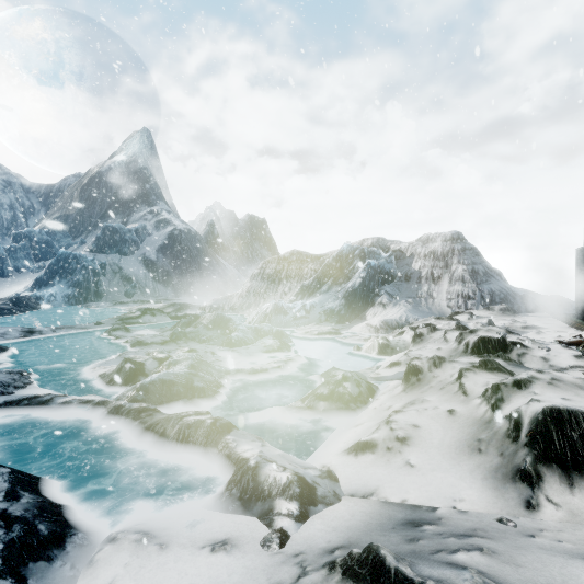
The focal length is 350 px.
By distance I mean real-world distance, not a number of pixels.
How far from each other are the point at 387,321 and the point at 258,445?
42.2 feet

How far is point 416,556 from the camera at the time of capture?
2463 millimetres

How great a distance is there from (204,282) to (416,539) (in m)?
47.0

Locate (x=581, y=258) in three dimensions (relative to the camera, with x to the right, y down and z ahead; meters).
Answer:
(11.44, -1.35, 14.01)

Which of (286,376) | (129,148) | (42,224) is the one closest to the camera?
(286,376)

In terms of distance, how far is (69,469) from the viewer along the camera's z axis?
521 cm

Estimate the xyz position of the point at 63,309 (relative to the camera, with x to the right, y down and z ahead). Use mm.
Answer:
(-22266, 1692, 33806)

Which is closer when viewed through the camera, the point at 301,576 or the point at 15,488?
the point at 301,576

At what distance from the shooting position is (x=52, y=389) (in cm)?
890

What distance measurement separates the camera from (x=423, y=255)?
22.6 metres

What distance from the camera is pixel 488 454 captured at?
3949 mm

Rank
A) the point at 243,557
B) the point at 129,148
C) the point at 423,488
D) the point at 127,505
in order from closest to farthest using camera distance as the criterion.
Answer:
the point at 243,557, the point at 423,488, the point at 127,505, the point at 129,148

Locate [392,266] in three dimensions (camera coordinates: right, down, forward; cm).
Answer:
(647, -163, 2261)

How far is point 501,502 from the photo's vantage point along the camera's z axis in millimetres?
3439

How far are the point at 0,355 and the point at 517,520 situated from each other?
47.4 feet

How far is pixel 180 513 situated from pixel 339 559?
7.50ft

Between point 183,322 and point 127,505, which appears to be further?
point 183,322

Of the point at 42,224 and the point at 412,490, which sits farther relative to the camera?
the point at 42,224

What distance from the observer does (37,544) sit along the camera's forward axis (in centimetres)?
315

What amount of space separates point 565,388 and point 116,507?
18.6 ft

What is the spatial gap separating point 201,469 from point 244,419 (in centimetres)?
180

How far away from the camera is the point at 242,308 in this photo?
89.0ft

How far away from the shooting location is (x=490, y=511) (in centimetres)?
338
